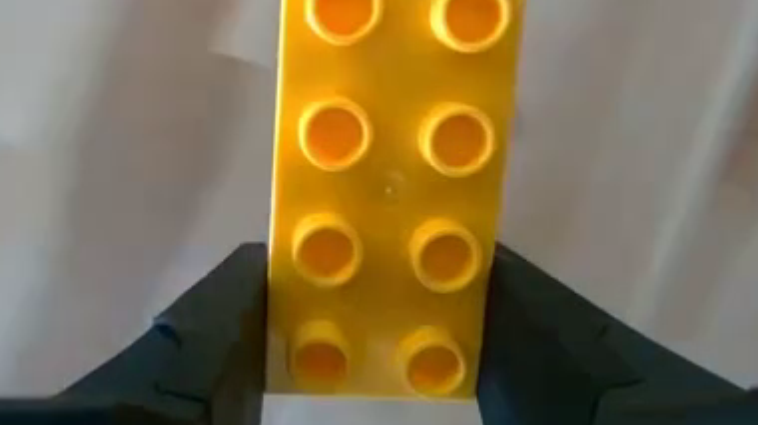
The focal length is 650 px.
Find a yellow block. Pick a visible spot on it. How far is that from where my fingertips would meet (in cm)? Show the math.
Where the fingertips would meet: at (368, 276), depth ≈ 11.0 cm
Yellow block: at (397, 14), depth ≈ 8.5 cm
Ahead = object depth - fingertip depth = 8.5 - 11.0 = -2.5 cm
Right of the fingertips ≈ 0.2 cm
Down from the fingertips ≈ -3.9 cm
Total distance = √(ahead² + right² + down²) = √((-2.5)² + 0.2² + (-3.9)²) = 4.6 cm
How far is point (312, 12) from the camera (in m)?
0.084
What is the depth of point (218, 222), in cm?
18.5
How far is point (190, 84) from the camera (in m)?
0.188
